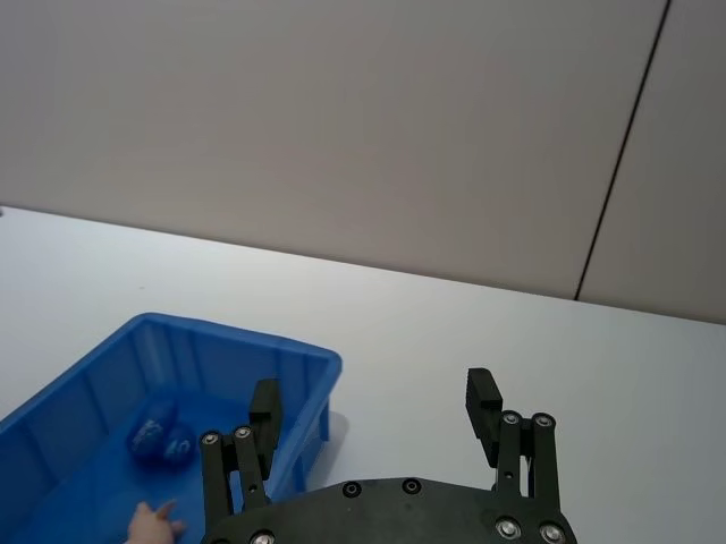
(1) Between the spot at (314, 340) and the spot at (588, 510), which is further from where the shot was taken?
Solution: the spot at (314, 340)
(2) Depth reading at the spot at (706, 435)?
Solution: 36.6 cm
(3) How far is the spot at (217, 409) from me, looking through this camera?
Solution: 36.8 cm
(4) In this picture, how far from the camera is the spot at (104, 53)?
Solution: 56.1 cm
(5) Depth of the spot at (304, 209) from the viewer?
Solution: 59.3 cm
(6) How far is the spot at (588, 510) to the spot at (304, 209)?
Solution: 44.5 cm
